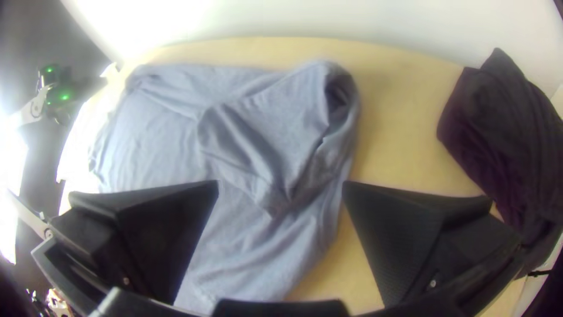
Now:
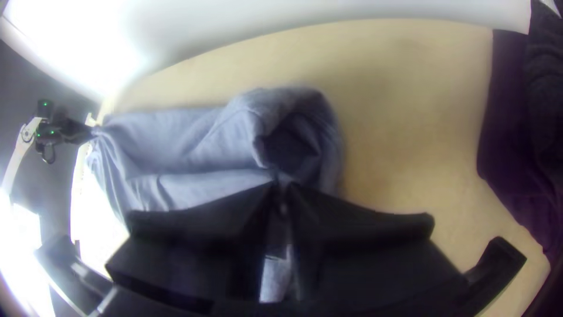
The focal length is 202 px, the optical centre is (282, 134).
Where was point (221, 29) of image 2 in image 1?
[271, 24]
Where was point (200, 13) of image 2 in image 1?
[261, 6]
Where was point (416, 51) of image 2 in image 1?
[409, 69]
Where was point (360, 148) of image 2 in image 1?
[370, 109]
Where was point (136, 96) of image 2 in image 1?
[185, 53]
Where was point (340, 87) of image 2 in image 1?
[362, 78]
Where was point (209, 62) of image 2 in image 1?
[269, 43]
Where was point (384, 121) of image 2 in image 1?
[384, 99]
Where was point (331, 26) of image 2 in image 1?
[361, 44]
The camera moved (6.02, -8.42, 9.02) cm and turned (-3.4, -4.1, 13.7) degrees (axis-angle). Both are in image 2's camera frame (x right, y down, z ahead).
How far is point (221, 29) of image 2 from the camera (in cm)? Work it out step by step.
Match in image 1: (271, 24)
Lens distortion: too large to triangulate
Depth ≈ 36.1 cm
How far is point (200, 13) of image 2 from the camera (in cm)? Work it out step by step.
Match in image 1: (261, 6)
Lens distortion: too large to triangulate
Depth ≈ 32.0 cm
